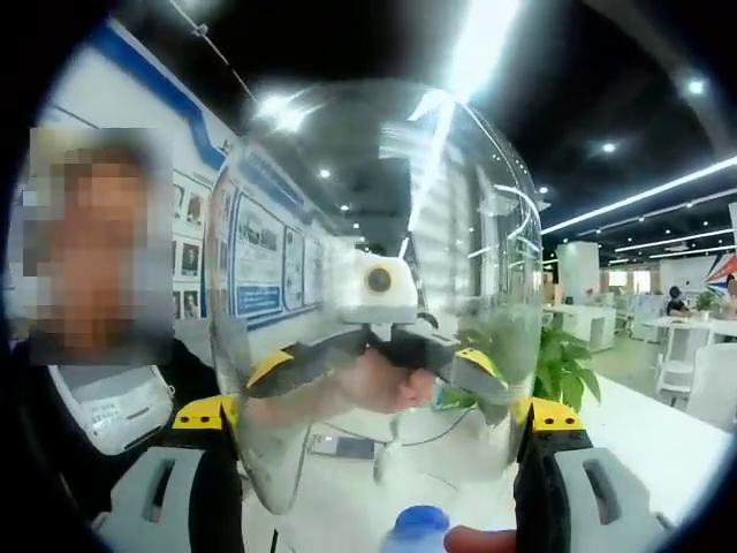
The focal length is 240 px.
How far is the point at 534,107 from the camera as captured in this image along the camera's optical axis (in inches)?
59.08

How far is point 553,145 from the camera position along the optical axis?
1.902m

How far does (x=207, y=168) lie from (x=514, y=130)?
9.686ft

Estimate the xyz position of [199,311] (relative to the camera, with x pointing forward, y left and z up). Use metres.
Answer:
(1.474, 1.342, -0.211)

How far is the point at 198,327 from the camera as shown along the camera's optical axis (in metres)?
1.379

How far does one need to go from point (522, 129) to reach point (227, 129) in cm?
293.1

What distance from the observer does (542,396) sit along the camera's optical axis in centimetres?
33.6

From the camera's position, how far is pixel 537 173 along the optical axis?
250.2cm

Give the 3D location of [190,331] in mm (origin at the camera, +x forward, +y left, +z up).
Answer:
(1291, 1288, -327)

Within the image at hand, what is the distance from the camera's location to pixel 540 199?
300.5 cm

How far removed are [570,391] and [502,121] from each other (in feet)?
8.514

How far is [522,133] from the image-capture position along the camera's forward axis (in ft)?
6.298

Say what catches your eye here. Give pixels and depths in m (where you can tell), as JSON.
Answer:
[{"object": "cable", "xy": [355, 434]}, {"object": "green plant", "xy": [564, 369], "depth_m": 0.340}]

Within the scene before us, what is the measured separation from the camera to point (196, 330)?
1.346 m

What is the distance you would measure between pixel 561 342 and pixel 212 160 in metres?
2.345
